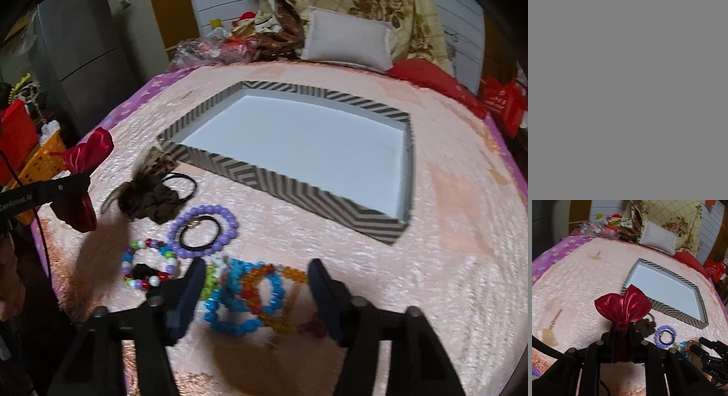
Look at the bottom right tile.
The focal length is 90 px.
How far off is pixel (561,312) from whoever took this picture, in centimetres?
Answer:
18.4cm
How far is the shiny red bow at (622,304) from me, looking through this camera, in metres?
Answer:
0.115m
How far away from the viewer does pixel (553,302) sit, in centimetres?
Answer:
19.1cm
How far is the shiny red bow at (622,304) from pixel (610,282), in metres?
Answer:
0.194m
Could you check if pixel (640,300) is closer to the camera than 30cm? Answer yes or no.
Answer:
yes
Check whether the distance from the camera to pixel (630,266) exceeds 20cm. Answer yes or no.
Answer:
yes
